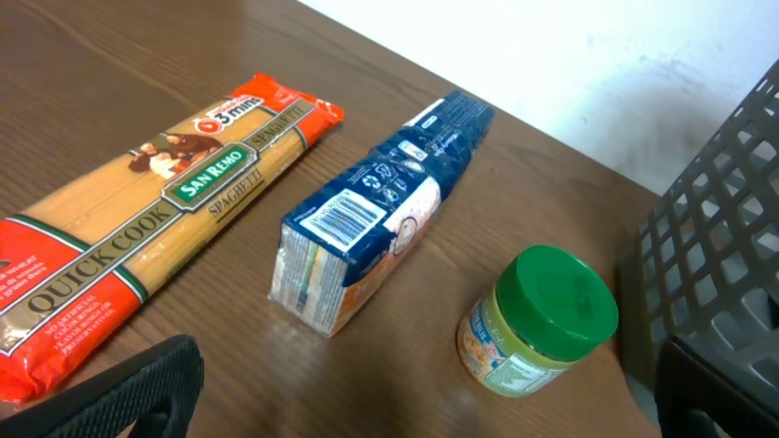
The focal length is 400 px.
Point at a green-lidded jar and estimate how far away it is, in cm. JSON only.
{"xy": [544, 316], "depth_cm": 21.0}
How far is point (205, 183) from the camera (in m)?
0.264
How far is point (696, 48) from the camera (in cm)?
44.9
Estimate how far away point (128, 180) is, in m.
0.249
